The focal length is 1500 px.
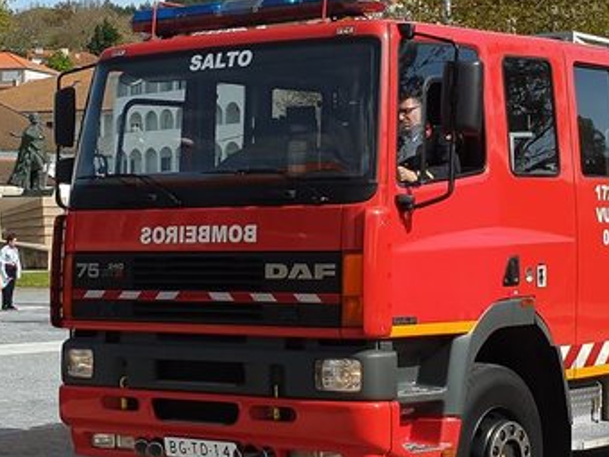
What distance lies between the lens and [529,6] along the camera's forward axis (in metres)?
24.6

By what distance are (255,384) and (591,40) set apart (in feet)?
11.5

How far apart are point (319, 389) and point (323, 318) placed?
1.17ft

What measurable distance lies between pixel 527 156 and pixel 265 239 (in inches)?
69.9

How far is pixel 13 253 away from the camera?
28.5m

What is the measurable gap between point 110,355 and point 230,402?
0.84m

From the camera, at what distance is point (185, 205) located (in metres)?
8.00

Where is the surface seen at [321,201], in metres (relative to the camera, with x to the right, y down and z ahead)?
(0.08, -0.14, 7.61)

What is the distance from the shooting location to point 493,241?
8.21 metres

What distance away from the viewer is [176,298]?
7995 mm

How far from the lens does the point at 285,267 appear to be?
763cm

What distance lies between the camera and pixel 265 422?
772cm

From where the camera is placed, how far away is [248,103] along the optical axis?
8.05 metres

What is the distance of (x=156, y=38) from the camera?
893 cm

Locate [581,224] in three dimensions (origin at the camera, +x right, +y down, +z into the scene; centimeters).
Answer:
(161, -3, 900)

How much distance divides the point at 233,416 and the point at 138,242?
3.54 feet

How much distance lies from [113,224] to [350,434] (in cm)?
181

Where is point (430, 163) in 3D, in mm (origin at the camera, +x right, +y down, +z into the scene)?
(644, -333, 7799)

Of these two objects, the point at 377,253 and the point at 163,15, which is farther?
the point at 163,15
